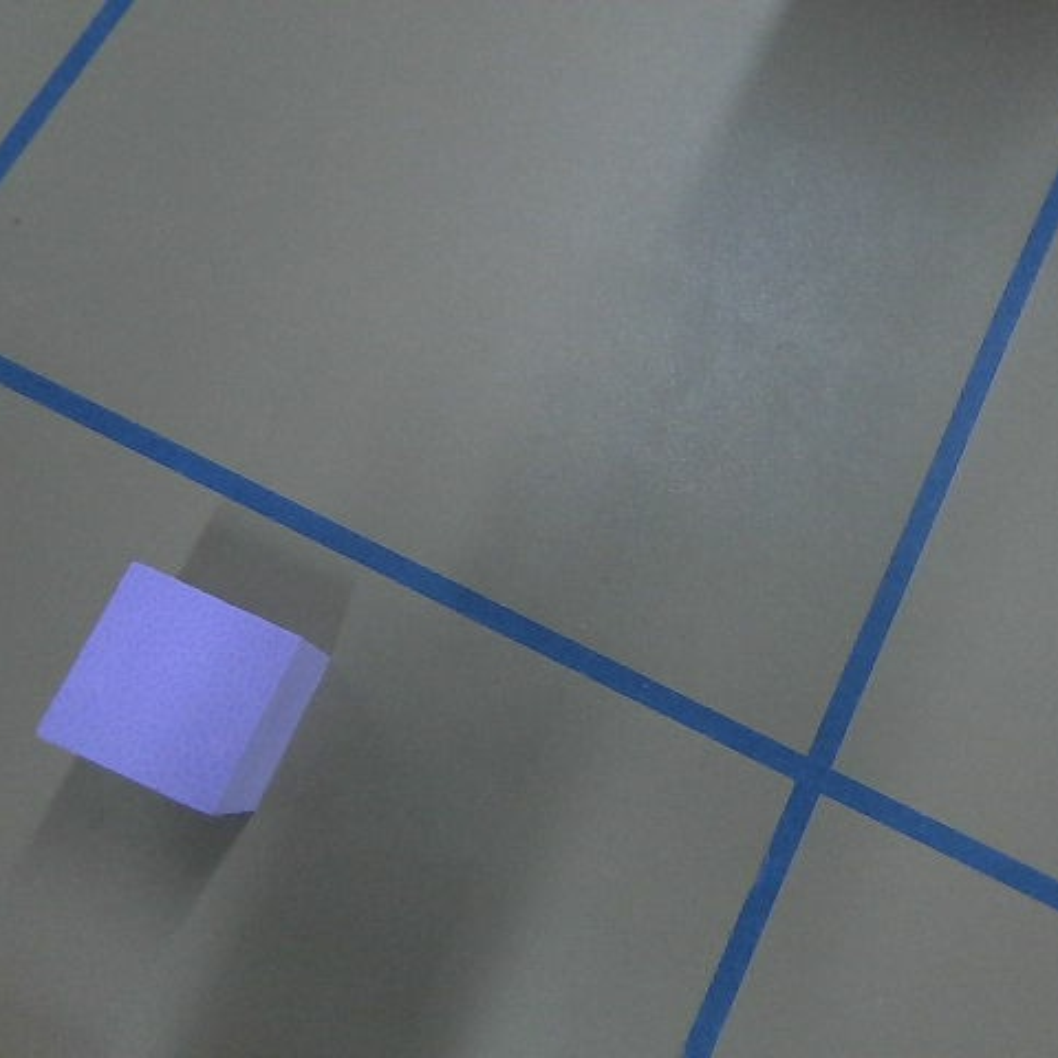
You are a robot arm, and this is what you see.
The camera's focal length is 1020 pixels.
How broad is the purple block at (188, 693) (cm)?
7.6 cm.
What distance separates the purple block at (188, 693) from the camera (cm)?
31.7 cm.
